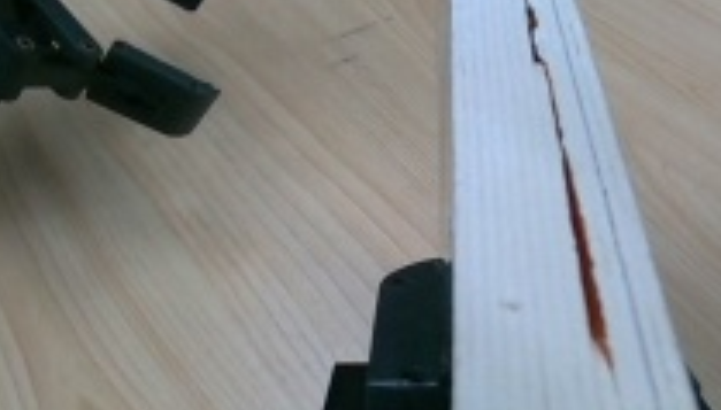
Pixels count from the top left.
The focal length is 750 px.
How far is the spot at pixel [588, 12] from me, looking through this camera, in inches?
about 15.2 inches

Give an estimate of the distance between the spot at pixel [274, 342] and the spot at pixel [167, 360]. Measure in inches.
about 1.4 inches

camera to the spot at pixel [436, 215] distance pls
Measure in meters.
about 0.293 meters

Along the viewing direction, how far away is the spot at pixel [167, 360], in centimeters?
about 25.8 centimeters

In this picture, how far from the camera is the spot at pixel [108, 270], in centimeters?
about 29.0 centimeters

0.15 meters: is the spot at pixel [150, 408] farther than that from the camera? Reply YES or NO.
YES

